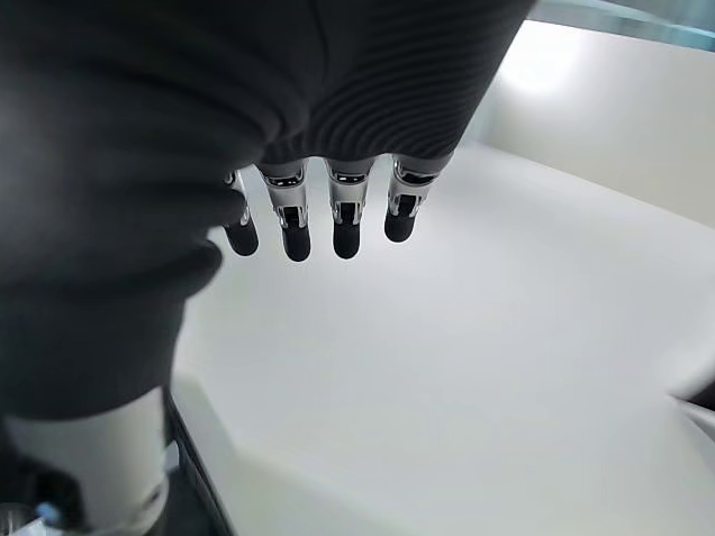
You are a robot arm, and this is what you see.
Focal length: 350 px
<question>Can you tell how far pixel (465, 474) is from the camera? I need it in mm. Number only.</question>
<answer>558</answer>
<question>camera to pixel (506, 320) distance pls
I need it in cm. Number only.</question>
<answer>77.8</answer>
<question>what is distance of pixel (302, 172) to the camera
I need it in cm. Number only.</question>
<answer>12.2</answer>
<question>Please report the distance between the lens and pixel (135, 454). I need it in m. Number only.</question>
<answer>0.058</answer>
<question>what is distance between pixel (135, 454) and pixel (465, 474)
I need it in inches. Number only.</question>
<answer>24.3</answer>
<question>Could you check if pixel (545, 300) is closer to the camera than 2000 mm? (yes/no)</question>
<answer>Yes</answer>
